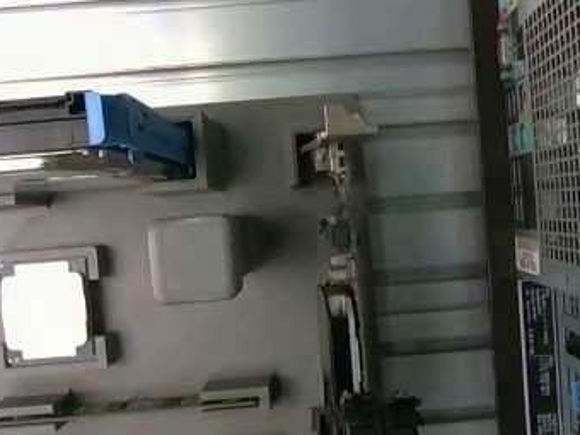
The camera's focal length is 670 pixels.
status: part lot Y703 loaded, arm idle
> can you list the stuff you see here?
grey tray, drive with a blue end, square chip, cables, ribbed metal surface, perforated metal panel
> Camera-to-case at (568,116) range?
263 mm
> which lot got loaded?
lot Y703
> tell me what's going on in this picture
a grey tray holding computer parts sits on a ribbed metal surface, with some computer hardware along the right edge.
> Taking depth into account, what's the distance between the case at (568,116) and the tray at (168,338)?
235 mm
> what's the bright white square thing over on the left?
it looks like a computer chip, maybe a cpu, sitting in a grey holder.
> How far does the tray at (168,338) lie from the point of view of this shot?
372 mm
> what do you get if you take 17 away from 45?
28
